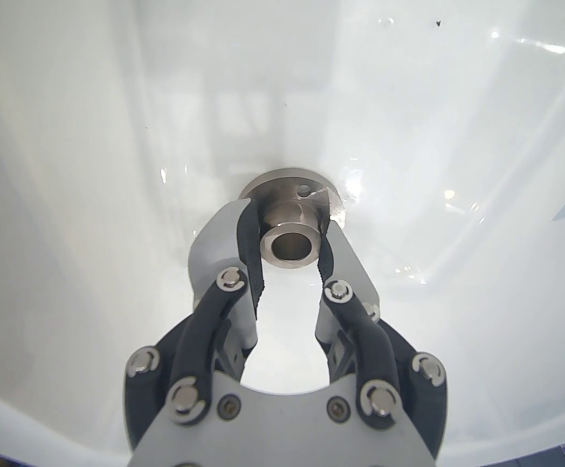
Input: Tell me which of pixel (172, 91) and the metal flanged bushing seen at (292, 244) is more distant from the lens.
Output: The farther one is the metal flanged bushing seen at (292, 244).
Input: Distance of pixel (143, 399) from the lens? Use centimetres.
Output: Looks like 7 cm.
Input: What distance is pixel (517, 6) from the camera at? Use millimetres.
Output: Looks like 75 mm.
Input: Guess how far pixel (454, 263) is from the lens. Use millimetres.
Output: Estimated at 161 mm.
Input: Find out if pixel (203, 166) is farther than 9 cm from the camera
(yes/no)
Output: yes
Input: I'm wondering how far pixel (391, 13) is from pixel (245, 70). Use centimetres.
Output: Best guess: 5 cm.
